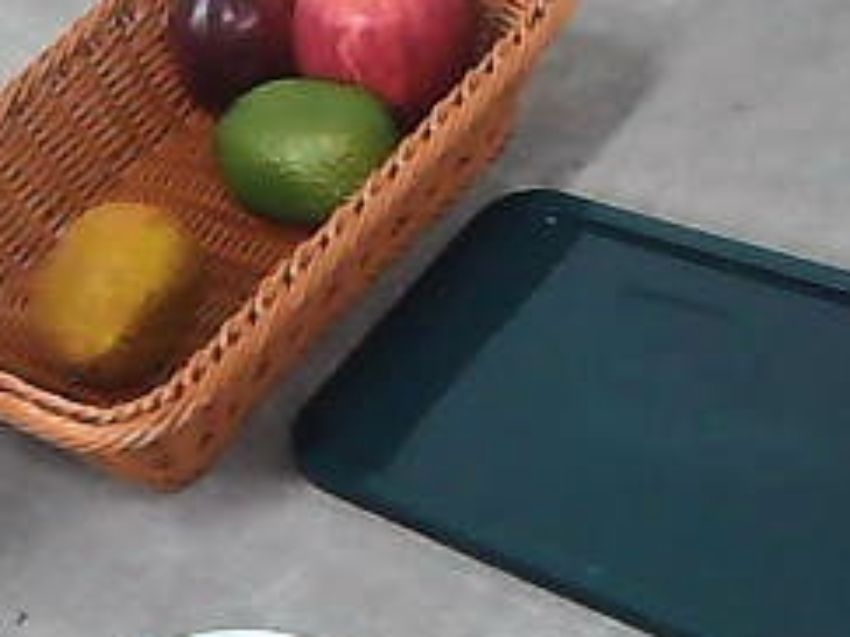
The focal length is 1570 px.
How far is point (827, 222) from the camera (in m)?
0.575
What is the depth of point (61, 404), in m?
0.520
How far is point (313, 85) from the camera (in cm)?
60.2
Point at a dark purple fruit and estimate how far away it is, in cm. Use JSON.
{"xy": [232, 22], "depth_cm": 63.6}
